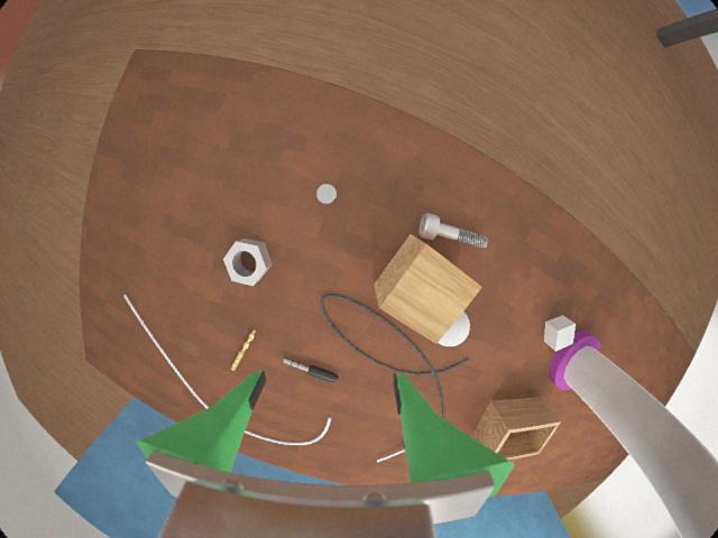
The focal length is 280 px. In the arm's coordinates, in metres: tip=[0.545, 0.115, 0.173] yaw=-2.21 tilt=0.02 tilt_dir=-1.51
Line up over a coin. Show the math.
Coin: pixel (325, 193)
Where the gripper would land: (342, 276)
Error right in the picture ≈ -0.013 m
Error up in the picture ≈ 0.078 m
Picture right, in the arm's axes = (cos(yaw), sin(yaw)) = (cos(-2.21), sin(-2.21)) = (-0.597, -0.803)
Picture up, in the arm's axes = (-sin(yaw), cos(yaw)) = (0.803, -0.597)
Move = error right · picture right + error up · picture up = -0.013 · (-0.597, -0.803) + 0.078 · (0.803, -0.597) = (0.070, -0.036) m
Goal = tip + move = (0.545, 0.115) + (0.070, -0.036) = (0.615, 0.079) m
Length of the move = √(0.070² + (-0.036)²) = 0.079 m
Lined up before the move (within 0.02 m)? 0.079 ≥ 0.02, so no
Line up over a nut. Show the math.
Nut: pixel (238, 267)
Where the gripper would land: (342, 276)
Error right in the picture ≈ -0.102 m
Error up in the picture ≈ 0.013 m
Picture right, in the arm's axes = (cos(yaw), sin(yaw)) = (cos(-2.21), sin(-2.21)) = (-0.597, -0.803)
Picture up, in the arm's axes = (-sin(yaw), cos(yaw)) = (0.803, -0.597)
Move = error right · picture right + error up · picture up = -0.102 · (-0.597, -0.803) + 0.013 · (0.803, -0.597) = (0.071, 0.074) m
Goal = tip + move = (0.545, 0.115) + (0.071, 0.074) = (0.616, 0.189) m
Length of the move = √(0.071² + 0.074²) = 0.103 m
Lined up before the move (within 0.02 m)? 0.103 ≥ 0.02, so no
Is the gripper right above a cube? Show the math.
Cube: pixel (424, 289)
Where the gripper would land: (342, 276)
Error right in the picture ≈ 0.065 m
Error up in the picture ≈ 0.005 m (measured in the arm's xy plane; from this camera angle, the point appears below the landing spot)
Picture right, in the arm's axes = (cos(yaw), sin(yaw)) = (cos(-2.21), sin(-2.21)) = (-0.597, -0.803)
Picture up, in the arm's axes = (-sin(yaw), cos(yaw)) = (0.803, -0.597)
Move = error right · picture right + error up · picture up = 0.065 · (-0.597, -0.803) + 0.005 · (0.803, -0.597) = (-0.035, -0.055) m
Goal = tip + move = (0.545, 0.115) + (-0.035, -0.055) = (0.510, 0.060) m
Length of the move = √((-0.035)² + (-0.055)²) = 0.065 m
Lined up (within 0.02 m)? 0.065 ≥ 0.02, so no
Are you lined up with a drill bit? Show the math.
Drill bit: pixel (242, 351)
Where the gripper would land: (342, 276)
Error right in the picture ≈ -0.115 m
Error up in the picture ≈ -0.085 m
Picture right, in the arm's axes = (cos(yaw), sin(yaw)) = (cos(-2.21), sin(-2.21)) = (-0.597, -0.803)
Picture up, in the arm's axes = (-sin(yaw), cos(yaw)) = (0.803, -0.597)
Move = error right · picture right + error up · picture up = -0.115 · (-0.597, -0.803) + (-0.085) · (0.803, -0.597) = (0.000, 0.143) m
Goal = tip + move = (0.545, 0.115) + (0.000, 0.143) = (0.545, 0.258) m
Length of the move = √(0.000² + 0.143²) = 0.143 m
Lined up (within 0.02 m)? 0.143 ≥ 0.02, so no
